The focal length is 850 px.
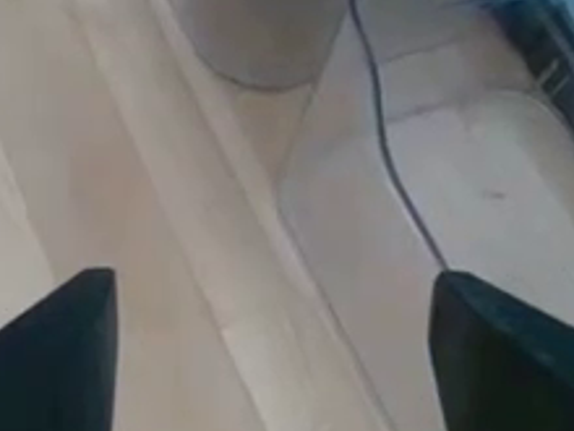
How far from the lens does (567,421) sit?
78 mm

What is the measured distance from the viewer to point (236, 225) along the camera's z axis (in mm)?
318

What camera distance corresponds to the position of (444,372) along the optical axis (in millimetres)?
105

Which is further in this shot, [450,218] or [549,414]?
[450,218]

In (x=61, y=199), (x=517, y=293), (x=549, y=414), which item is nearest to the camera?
(x=549, y=414)

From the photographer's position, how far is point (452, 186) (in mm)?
357

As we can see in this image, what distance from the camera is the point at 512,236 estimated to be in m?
0.355

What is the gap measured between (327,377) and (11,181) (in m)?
0.132

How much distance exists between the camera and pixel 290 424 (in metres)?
0.291

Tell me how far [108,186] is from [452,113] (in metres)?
0.155

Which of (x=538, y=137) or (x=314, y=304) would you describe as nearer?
(x=314, y=304)

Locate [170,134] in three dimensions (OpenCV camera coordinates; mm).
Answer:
(-46, -31, 326)

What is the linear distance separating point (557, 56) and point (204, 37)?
0.160 m

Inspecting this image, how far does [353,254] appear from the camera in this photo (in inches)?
12.89

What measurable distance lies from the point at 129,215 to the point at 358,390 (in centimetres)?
10.2

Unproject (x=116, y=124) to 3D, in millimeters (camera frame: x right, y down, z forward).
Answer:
(-66, -35, 321)

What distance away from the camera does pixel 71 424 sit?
8.1cm

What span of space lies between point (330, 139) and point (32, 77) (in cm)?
12.1

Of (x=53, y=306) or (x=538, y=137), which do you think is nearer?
(x=53, y=306)

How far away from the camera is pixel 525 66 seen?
0.400 m

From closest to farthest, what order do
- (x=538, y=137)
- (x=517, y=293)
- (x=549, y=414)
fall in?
(x=549, y=414) → (x=517, y=293) → (x=538, y=137)

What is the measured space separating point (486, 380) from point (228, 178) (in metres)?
0.239

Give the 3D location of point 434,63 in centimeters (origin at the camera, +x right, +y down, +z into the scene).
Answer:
(6.4, -6.7, 38.4)
